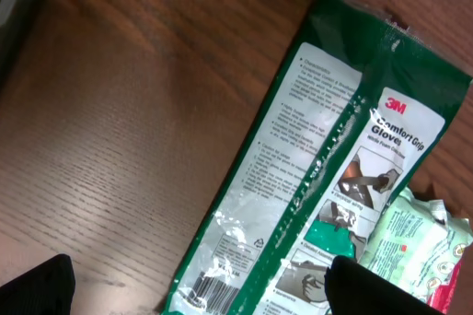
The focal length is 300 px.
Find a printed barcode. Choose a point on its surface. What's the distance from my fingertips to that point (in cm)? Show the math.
Where the fingertips would meet: at (195, 272), depth ~ 9.5 cm
Printed barcode: at (213, 295), depth ~ 25.1 cm
Forward = object depth - fingertip depth = 25.1 - 9.5 = 15.6 cm
Right of the fingertips ~ 1.3 cm
Down from the fingertips ~ 7.5 cm
Total distance = sqrt(forward**2 + right**2 + down**2) = sqrt(15.6**2 + 1.3**2 + 7.5**2) = 17.4 cm
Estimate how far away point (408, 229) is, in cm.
24.5
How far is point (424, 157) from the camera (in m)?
0.234
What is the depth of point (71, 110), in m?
0.221
